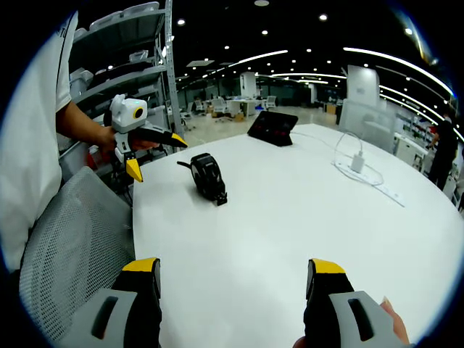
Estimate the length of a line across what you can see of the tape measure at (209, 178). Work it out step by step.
Actual size ≈ 11.5 cm
Edge pixels: (193, 157), (226, 201)
Size in pixels = √((226 − 193)² + (201 − 157)²) = 55 px
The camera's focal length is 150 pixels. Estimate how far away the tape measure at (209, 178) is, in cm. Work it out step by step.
Distance = focal length × actual size ÷ size in pixels = 150 × 11.5 ÷ 55 = 31.4 cm
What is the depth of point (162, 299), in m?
0.14
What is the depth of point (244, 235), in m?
0.24
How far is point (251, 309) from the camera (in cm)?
13.8
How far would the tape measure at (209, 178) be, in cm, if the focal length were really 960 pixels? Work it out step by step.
Distance = focal length × actual size ÷ size in pixels = 960 × 11.5 ÷ 55 = 200.7 cm
